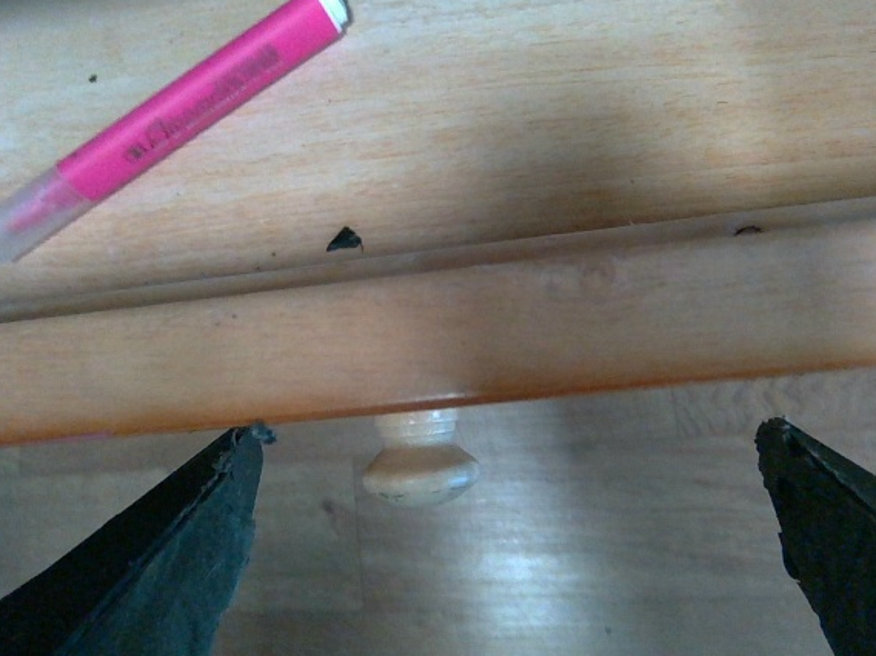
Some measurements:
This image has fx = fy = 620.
Lining the jaws up with the pink marker at pixel x=163, y=117 requires a translation of 95mm left and 23mm up.
